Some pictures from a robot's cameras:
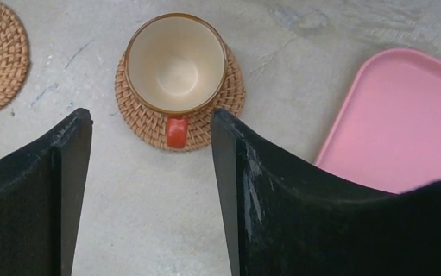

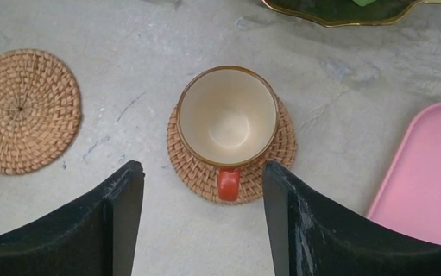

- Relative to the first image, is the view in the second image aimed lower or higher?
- Higher
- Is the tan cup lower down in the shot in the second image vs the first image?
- Yes
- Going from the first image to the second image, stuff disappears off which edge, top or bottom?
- Bottom
